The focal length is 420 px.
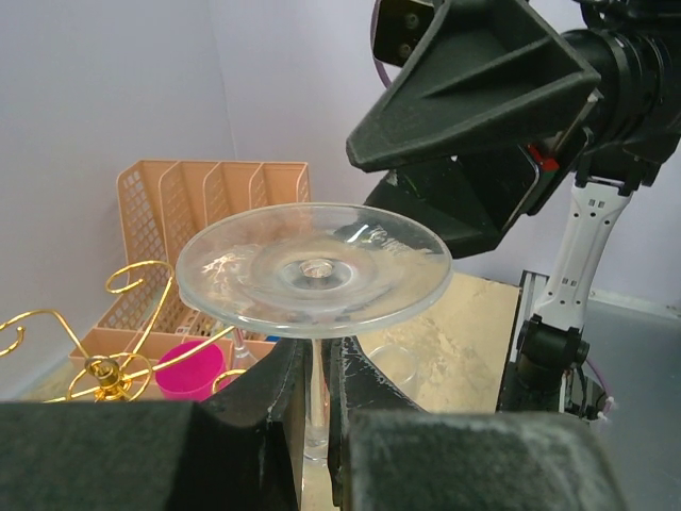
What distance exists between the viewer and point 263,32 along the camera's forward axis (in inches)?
33.98

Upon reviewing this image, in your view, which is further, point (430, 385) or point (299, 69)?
point (299, 69)

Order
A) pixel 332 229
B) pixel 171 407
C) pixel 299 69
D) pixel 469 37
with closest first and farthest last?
pixel 171 407
pixel 332 229
pixel 469 37
pixel 299 69

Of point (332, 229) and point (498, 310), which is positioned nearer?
point (332, 229)

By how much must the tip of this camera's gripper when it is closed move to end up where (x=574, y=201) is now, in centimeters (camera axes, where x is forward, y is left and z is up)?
(35.4, -28.7, 9.5)

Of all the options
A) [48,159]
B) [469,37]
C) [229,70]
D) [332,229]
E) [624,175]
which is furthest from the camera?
[229,70]

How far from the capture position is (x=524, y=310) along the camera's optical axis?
80.5 centimetres

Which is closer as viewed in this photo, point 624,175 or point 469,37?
point 469,37

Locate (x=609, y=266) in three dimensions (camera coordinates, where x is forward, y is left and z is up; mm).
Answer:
(803, -516, -15)

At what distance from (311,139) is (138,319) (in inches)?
20.62

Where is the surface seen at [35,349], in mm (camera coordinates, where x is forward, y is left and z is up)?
(705, 535, -156)

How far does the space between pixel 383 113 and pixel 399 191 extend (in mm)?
67

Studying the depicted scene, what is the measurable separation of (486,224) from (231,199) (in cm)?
66.7

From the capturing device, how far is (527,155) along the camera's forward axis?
0.174m

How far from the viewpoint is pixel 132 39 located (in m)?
0.739

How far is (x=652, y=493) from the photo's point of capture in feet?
1.717

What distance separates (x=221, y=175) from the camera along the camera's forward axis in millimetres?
757

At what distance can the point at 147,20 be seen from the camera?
0.758 m

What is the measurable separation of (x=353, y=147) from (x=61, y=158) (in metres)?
0.739

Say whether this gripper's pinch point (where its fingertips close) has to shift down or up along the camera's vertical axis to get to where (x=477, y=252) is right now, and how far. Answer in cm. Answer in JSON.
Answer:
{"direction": "up", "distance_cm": 2.8}

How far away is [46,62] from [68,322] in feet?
1.433

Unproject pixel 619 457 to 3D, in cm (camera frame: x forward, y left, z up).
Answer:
(56.2, -37.7, -27.2)

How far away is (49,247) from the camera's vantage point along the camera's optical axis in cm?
68.9

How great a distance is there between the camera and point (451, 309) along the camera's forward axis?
818mm

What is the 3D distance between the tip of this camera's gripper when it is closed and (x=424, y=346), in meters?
0.625

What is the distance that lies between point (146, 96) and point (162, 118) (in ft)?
0.178

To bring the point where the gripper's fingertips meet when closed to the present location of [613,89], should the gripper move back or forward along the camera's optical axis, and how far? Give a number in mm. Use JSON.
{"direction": "forward", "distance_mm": 28}
